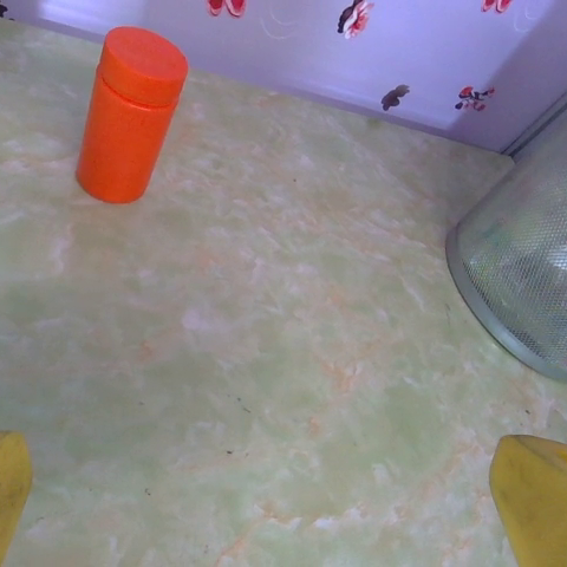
How wide is the orange bottle where the fingers would close on it? Use a full sentence.
=> The real-world width of the orange bottle is close to 4.9cm.
If you measured the orange bottle with a tape, what would you get along its longest side? Use a full sentence.
=> In real life, the orange bottle is about 11.7cm long.
